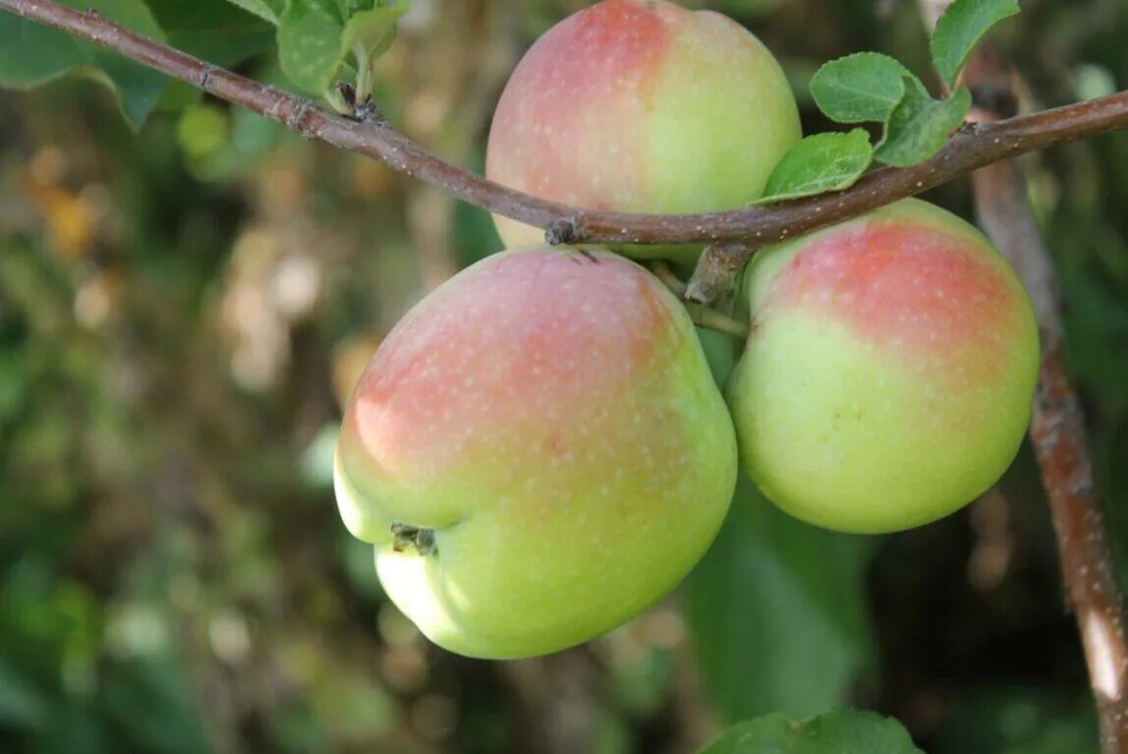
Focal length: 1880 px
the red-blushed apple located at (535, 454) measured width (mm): 67
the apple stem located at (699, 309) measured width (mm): 3
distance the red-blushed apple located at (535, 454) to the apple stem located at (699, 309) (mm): 50
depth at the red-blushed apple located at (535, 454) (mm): 293
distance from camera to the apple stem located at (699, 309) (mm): 326
